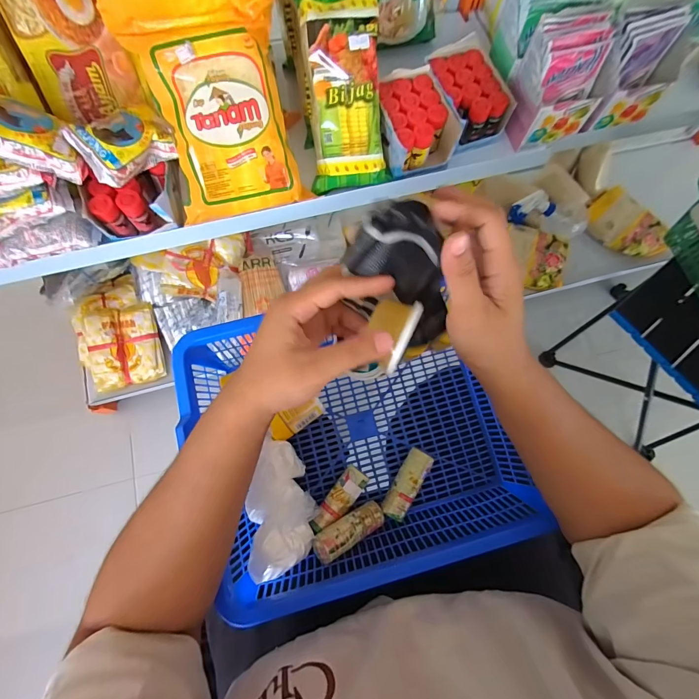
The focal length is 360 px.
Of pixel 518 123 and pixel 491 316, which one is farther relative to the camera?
pixel 518 123

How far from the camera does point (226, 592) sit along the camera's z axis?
311mm

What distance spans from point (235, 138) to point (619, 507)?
18.28 inches

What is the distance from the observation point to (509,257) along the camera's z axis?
246 mm

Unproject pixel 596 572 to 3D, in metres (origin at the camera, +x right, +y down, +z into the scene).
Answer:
(0.182, 0.164, 0.263)

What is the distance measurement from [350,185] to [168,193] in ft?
0.665

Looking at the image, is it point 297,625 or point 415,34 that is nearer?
point 297,625

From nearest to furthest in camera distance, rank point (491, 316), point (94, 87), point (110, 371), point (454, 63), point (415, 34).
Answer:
point (491, 316), point (94, 87), point (454, 63), point (415, 34), point (110, 371)

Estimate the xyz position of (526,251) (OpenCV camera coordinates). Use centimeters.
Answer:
(43.0, -23.8, 87.0)

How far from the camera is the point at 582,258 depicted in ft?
2.979

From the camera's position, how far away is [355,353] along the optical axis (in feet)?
0.778

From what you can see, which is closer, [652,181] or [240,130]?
[240,130]

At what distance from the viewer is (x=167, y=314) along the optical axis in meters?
0.785

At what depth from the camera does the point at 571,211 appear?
885mm

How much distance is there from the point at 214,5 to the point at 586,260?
36.98 inches

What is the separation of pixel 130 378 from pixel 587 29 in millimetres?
934

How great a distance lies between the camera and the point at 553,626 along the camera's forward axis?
0.259 meters

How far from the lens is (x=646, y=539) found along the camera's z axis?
0.259 m

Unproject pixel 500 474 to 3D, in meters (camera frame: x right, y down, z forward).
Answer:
(0.177, 0.147, 0.421)

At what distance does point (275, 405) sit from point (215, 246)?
0.630 meters

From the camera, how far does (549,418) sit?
0.279m

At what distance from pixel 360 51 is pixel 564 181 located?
75.8 cm

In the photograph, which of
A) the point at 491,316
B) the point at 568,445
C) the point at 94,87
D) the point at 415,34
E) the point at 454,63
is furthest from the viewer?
the point at 415,34
